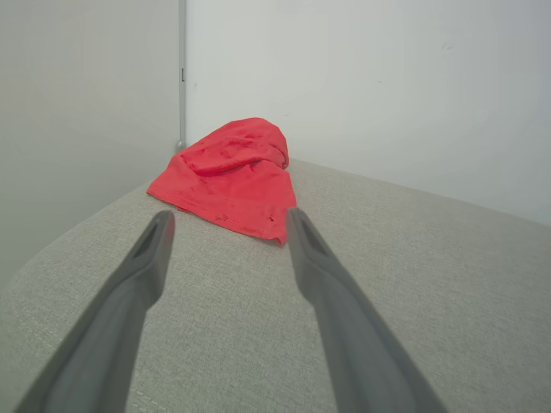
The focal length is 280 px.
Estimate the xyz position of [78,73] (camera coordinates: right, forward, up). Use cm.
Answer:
(-38.0, 48.5, 25.9)

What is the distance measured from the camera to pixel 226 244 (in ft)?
1.028

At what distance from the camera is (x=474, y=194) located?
0.715 metres

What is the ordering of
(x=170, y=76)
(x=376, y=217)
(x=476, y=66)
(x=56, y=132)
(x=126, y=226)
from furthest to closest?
(x=170, y=76) → (x=476, y=66) → (x=56, y=132) → (x=376, y=217) → (x=126, y=226)

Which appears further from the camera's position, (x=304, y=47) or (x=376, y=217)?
(x=304, y=47)

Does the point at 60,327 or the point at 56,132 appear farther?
the point at 56,132

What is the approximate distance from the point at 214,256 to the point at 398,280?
0.625 feet

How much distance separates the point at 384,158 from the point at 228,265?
0.587 m

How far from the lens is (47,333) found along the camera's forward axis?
0.222 metres

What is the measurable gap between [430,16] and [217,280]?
0.679 metres

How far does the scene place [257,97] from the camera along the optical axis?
2.540 ft

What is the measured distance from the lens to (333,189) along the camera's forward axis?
0.464 m

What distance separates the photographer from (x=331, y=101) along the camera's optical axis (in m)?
0.722

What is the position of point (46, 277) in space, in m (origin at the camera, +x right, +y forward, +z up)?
(-0.239, 0.265, -0.075)

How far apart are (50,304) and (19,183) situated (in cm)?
33.1

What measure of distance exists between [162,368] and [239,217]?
7.10 inches

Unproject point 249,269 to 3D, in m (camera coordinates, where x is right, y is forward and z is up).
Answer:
(-0.027, 0.289, -0.065)

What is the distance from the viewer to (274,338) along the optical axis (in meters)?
0.236

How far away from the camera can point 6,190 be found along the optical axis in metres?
0.416

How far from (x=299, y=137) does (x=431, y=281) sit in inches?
22.05

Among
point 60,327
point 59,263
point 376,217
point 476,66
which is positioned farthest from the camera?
point 476,66

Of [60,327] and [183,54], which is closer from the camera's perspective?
[60,327]

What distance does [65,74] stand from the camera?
46.1 cm
